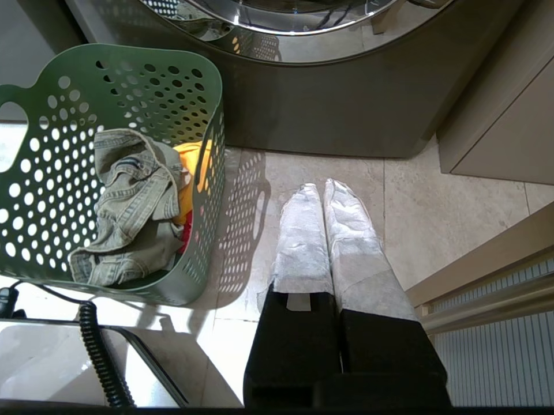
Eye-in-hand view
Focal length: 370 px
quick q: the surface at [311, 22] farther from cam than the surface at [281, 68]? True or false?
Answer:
false
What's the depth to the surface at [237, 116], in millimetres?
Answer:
756 mm
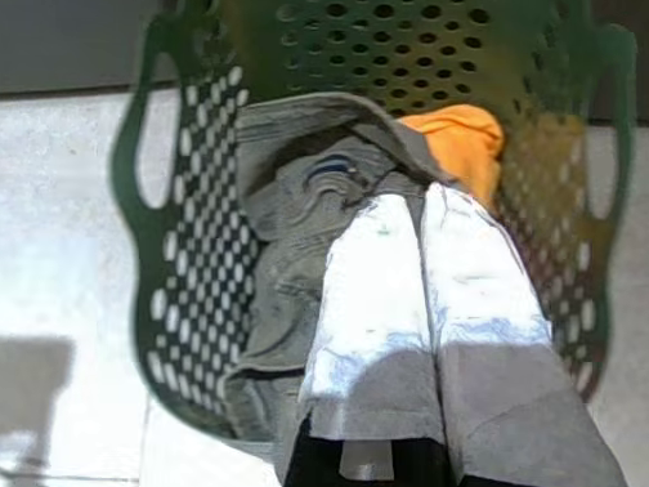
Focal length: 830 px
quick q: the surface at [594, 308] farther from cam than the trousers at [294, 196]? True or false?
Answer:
false
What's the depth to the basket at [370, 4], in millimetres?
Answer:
661 mm
